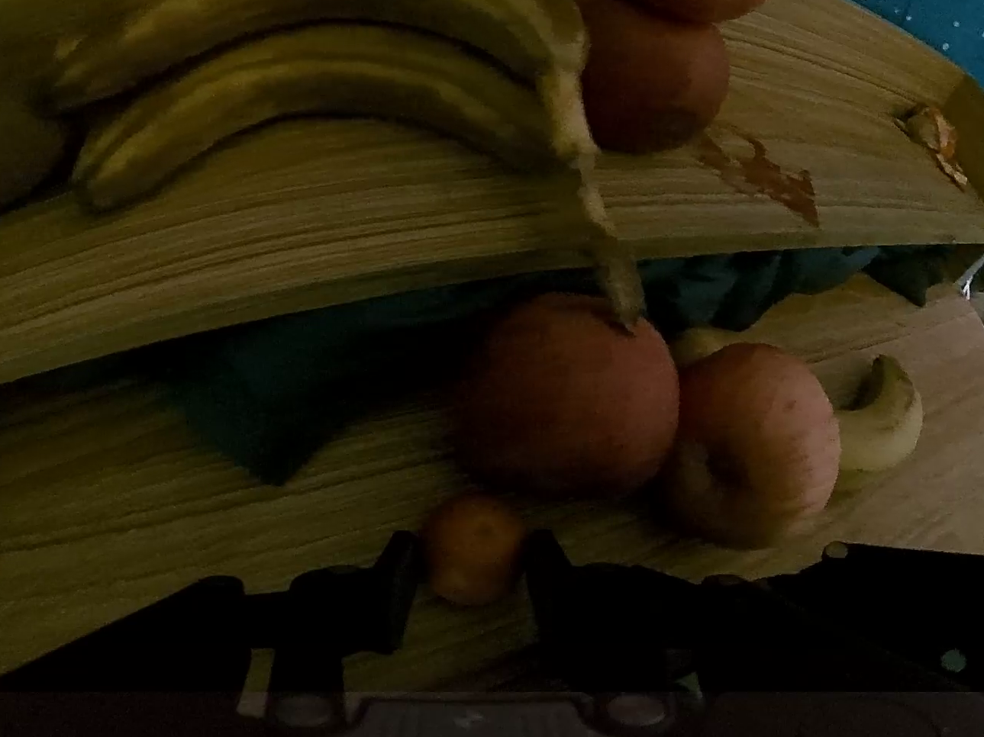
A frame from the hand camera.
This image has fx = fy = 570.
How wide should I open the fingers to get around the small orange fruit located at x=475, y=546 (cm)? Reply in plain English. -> Something like 2.6 cm.
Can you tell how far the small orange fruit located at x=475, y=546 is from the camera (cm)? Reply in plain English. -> The camera is 14.5 cm from the small orange fruit located at x=475, y=546.
